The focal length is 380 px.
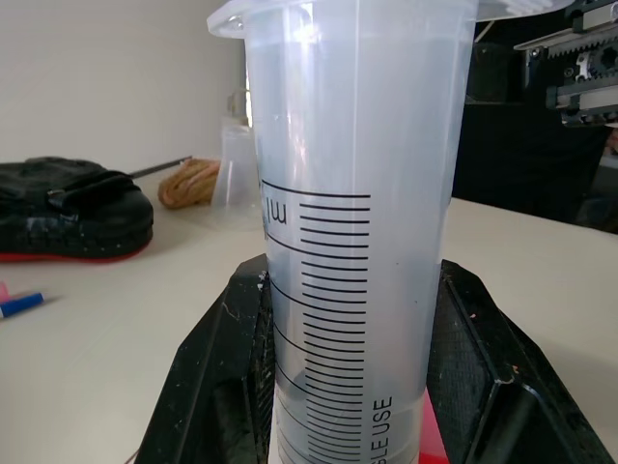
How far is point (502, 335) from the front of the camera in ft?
0.21

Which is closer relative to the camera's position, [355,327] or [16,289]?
[355,327]

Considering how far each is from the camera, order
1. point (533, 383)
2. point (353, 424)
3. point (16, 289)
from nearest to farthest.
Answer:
1. point (533, 383)
2. point (353, 424)
3. point (16, 289)

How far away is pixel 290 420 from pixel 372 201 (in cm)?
5.7

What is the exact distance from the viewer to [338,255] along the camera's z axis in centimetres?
6.7

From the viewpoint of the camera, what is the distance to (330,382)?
78mm

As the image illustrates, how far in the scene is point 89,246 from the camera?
0.40 m

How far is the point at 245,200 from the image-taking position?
0.51m

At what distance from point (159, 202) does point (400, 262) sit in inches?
22.16

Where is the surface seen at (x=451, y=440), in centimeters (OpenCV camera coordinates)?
(2.7, 3.8, 7.0)

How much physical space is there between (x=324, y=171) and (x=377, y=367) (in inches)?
1.59

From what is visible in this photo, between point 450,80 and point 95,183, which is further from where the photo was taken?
point 95,183

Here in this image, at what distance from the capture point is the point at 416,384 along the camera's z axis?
0.270 feet

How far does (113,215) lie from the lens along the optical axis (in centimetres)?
41.8

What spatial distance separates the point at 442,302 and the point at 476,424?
0.02 metres

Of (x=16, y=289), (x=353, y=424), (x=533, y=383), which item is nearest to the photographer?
(x=533, y=383)

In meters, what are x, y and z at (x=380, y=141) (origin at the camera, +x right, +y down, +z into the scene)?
(0.012, -0.015, 0.062)

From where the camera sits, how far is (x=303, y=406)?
0.08 meters

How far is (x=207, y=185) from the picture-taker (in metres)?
0.56

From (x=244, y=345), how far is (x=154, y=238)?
1.502ft

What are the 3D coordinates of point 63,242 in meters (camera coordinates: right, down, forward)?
(-0.253, 0.008, 0.392)

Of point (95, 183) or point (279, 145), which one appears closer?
point (279, 145)

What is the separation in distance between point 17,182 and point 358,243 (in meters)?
0.49
